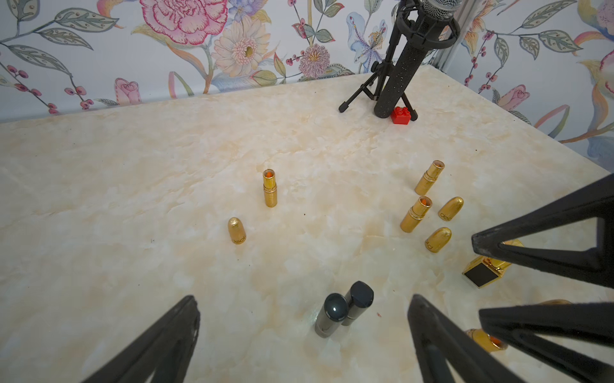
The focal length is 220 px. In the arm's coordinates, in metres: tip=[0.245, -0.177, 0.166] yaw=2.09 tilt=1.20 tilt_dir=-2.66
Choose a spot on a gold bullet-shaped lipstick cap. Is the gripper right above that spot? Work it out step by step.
Gold bullet-shaped lipstick cap: pixel (235, 225)
Where the gripper would land: (292, 354)
Gap right in the picture ≈ -0.073 m
Gap up in the picture ≈ 0.114 m
Picture right, in the arm's axes = (cos(yaw), sin(yaw)) = (cos(2.09), sin(2.09)) = (-0.496, 0.868)
Picture up, in the arm's axes = (-sin(yaw), cos(yaw)) = (-0.868, -0.496)
Move = gap right × picture right + gap up × picture up = -0.073 × (-0.496, 0.868) + 0.114 × (-0.868, -0.496) = (-0.063, -0.120) m
New position = tip + move = (0.245, -0.177) + (-0.063, -0.120) = (0.182, -0.297) m
Length of the move = √((-0.063)² + (-0.120)²) = 0.136 m
Lined up (within 0.02 m)? 0.136 ≥ 0.02, so no
